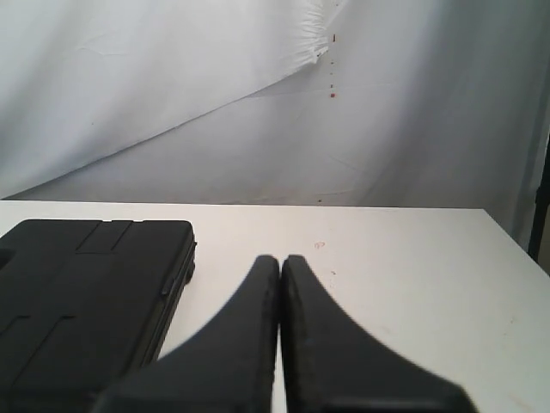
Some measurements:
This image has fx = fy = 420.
The z-distance from the camera to the spot at pixel (414, 203) is forty inches.
The z-distance from the camera to the spot at pixel (403, 264) is twenty-two inches.
The z-distance from the camera to the spot at pixel (28, 242) is nineteen inches.
The z-distance from the camera to the spot at pixel (70, 375) is twelve inches.
